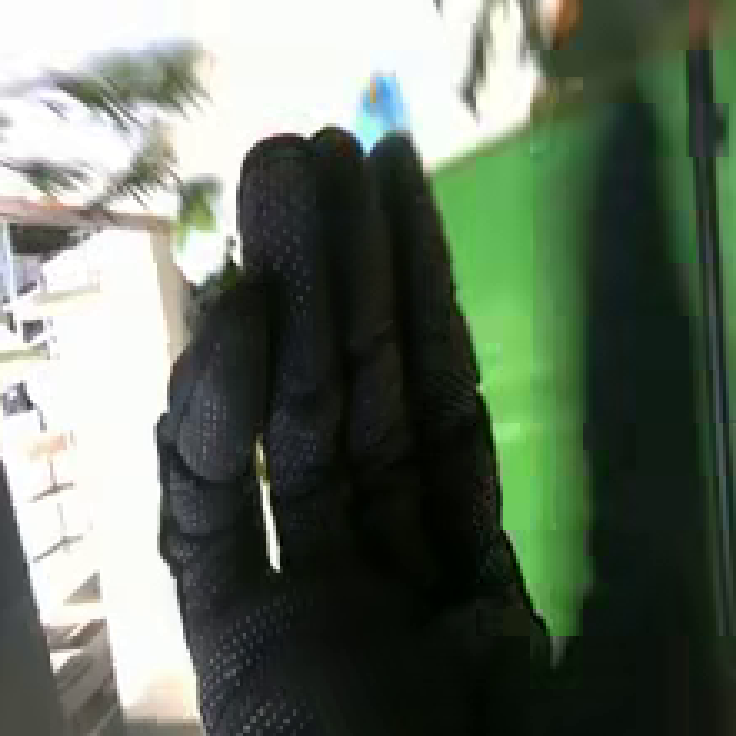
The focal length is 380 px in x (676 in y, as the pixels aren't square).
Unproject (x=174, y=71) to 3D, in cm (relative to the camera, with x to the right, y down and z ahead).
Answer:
(-8.5, -7.4, 16.6)

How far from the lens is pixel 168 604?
301.1cm

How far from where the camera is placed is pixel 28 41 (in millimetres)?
140

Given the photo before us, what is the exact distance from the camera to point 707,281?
1.429 ft

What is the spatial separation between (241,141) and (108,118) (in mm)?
82

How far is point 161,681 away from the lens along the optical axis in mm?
3105

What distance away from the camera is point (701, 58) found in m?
0.416

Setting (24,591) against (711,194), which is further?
(24,591)

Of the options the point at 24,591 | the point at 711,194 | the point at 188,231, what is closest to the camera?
the point at 188,231

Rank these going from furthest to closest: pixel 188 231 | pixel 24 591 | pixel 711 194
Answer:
pixel 24 591
pixel 711 194
pixel 188 231

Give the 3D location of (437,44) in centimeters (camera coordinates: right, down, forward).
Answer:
(4.2, -10.9, 22.5)

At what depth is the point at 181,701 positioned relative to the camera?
3.069 m

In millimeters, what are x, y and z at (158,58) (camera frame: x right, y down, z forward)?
(-89, -74, 159)

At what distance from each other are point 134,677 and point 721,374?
153.95 inches

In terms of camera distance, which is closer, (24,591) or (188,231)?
(188,231)

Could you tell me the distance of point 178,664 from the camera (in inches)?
119.79

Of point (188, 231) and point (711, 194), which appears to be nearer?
point (188, 231)

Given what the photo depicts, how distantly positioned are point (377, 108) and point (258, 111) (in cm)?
7.1

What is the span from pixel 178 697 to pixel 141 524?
2.808 feet

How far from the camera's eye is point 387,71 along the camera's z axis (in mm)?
227

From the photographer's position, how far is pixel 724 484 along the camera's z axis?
0.455 meters

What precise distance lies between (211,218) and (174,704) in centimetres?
356.8

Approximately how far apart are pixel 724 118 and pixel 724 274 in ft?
0.328
